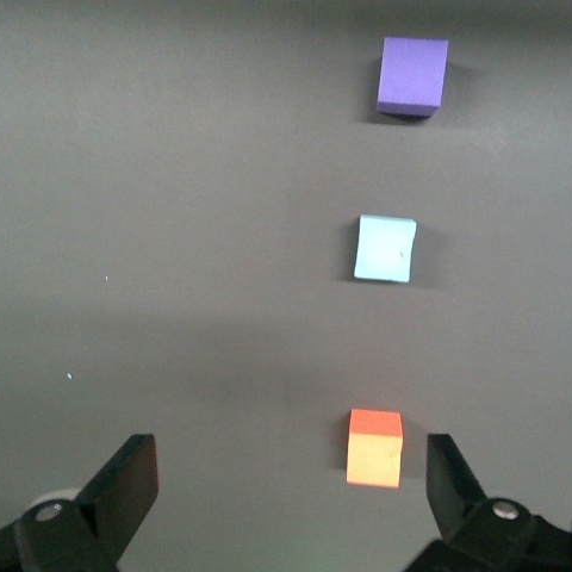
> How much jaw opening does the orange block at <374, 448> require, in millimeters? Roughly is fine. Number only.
61
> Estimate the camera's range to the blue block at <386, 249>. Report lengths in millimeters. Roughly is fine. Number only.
502
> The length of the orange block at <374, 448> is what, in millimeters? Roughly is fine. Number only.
87
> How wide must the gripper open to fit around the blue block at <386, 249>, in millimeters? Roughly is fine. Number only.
59
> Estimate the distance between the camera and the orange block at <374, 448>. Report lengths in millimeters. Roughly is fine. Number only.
518
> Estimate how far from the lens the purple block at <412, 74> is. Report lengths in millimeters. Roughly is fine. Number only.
441
